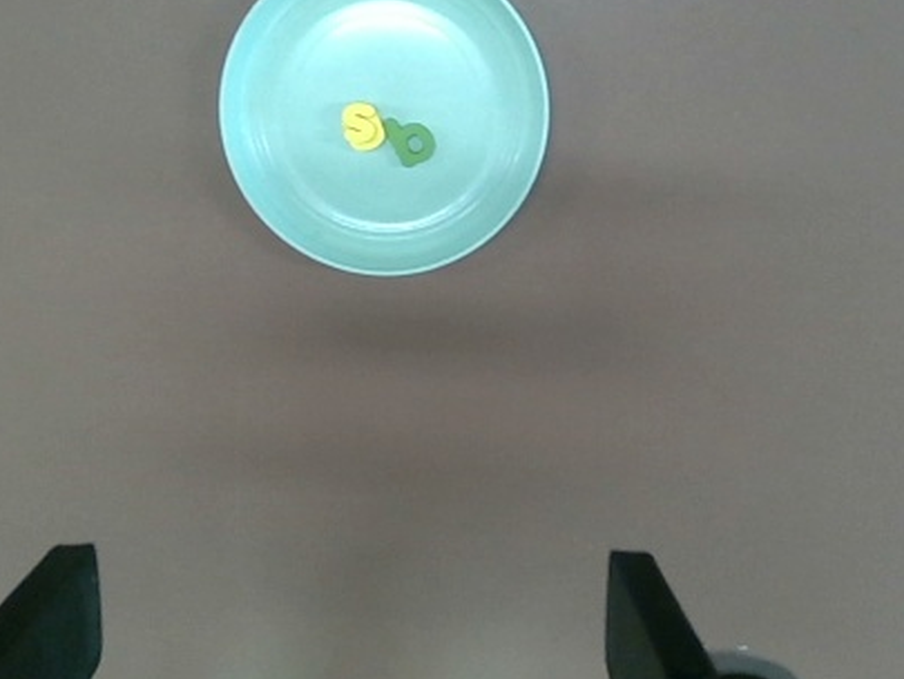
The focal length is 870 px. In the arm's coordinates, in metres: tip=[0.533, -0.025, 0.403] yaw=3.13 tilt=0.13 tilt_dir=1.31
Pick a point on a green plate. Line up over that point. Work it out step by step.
Green plate: pixel (280, 177)
Going straight down, the gripper lands at: (414, 201)
Offset right in the picture ≈ -0.085 m
Offset up in the picture ≈ 0.016 m
Picture right, in the arm's axes = (cos(yaw), sin(yaw)) = (cos(3.13), sin(3.13)) = (-1.000, 0.012)
Picture up, in the arm's axes = (-sin(yaw), cos(yaw)) = (-0.012, -1.000)
Move = offset right * picture right + offset up * picture up = -0.085 * (-1.000, 0.012) + 0.016 * (-0.012, -1.000) = (0.085, -0.017) m
Target = tip + move = (0.533, -0.025) + (0.085, -0.017) = (0.618, -0.042) m
Distance to move = sqrt(0.085^2 + (-0.017)^2) = 0.087 m
Lined up already (within 0.02 m)? 0.087 >= 0.02, so no
